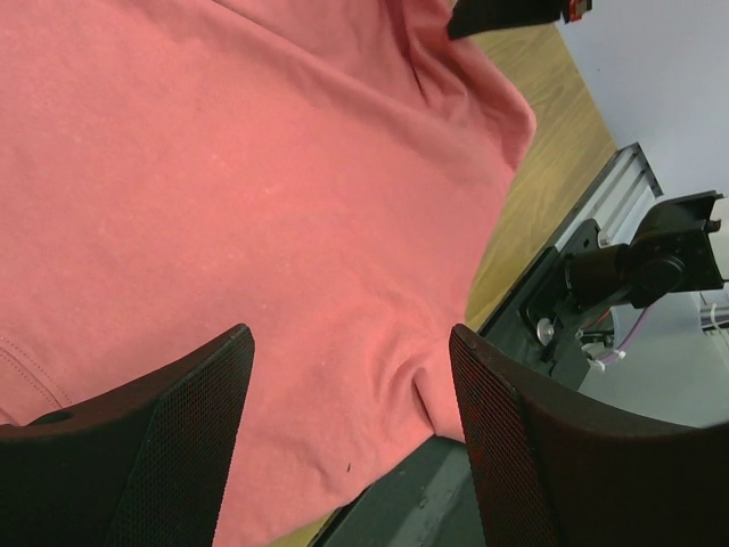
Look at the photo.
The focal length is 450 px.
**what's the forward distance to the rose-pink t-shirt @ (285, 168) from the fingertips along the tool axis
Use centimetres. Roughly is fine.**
18

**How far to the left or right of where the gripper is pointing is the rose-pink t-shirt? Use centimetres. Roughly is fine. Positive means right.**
-5

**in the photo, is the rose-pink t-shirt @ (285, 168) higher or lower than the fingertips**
higher

